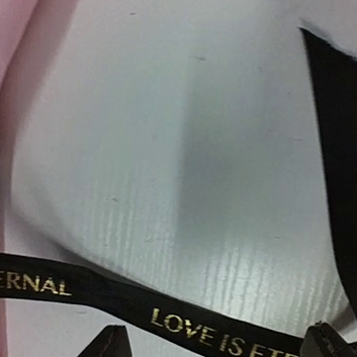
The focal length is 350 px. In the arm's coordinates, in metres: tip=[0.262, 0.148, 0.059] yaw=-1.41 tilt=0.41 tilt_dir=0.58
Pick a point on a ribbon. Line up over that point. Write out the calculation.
Ribbon: at (222, 329)
Where the gripper would land: (244, 265)
Offset right in the image ≈ -0.010 m
Offset up in the image ≈ -0.037 m
Image right, in the arm's axes = (cos(yaw), sin(yaw)) = (cos(-1.41), sin(-1.41)) = (0.160, -0.987)
Image up, in the arm's axes = (-sin(yaw), cos(yaw)) = (0.987, 0.160)
Move = offset right × image right + offset up × image up = -0.010 × (0.160, -0.987) + (-0.037) × (0.987, 0.160) = (-0.038, 0.004) m
Target = tip + move = (0.262, 0.148) + (-0.038, 0.004) = (0.224, 0.152) m
Length of the move = √((-0.038)² + 0.004²) = 0.038 m
Already lined up (within 0.02 m)? 0.038 ≥ 0.02, so no
